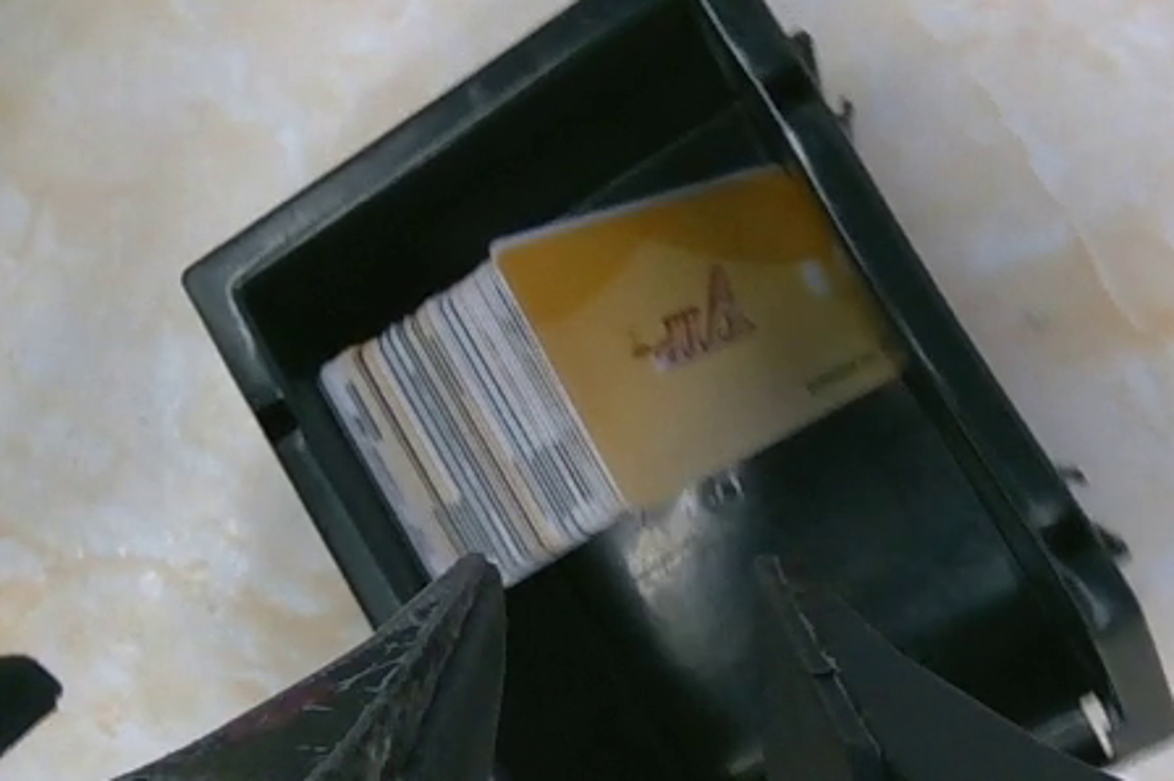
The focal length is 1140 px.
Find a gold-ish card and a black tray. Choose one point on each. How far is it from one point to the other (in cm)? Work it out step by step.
Gold-ish card: at (695, 300), depth ≈ 22.7 cm
Black tray: at (656, 90), depth ≈ 23.4 cm
Offset across the image ≈ 4.5 cm
Depth offset = 23.4 − 22.7 = 0.7 cm
Distance = √(offset across the image² + depth offset²) = √(4.5² + 0.7²) = 4.6 cm
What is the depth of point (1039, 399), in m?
0.263
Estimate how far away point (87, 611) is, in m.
0.311
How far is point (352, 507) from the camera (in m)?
0.212
